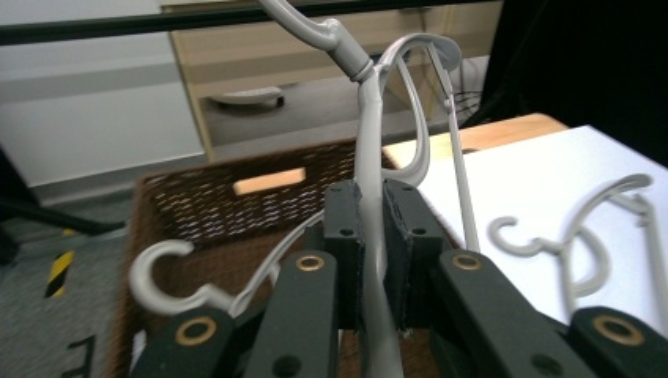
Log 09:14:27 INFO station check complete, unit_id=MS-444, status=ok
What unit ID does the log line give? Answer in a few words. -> MS-444
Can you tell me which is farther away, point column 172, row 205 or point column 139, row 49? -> I'd go with point column 139, row 49.
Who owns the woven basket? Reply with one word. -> Unknown
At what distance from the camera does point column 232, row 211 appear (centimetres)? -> 40 cm or so.
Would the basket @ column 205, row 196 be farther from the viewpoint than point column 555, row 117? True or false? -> false
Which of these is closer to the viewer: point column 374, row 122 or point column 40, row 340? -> Looks like point column 374, row 122.
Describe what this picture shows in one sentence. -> A dark gripper holds a light grey plastic hanger above a brown woven basket, with another hanger lying on a white surface to the right.
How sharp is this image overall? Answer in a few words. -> Slightly soft and grainy
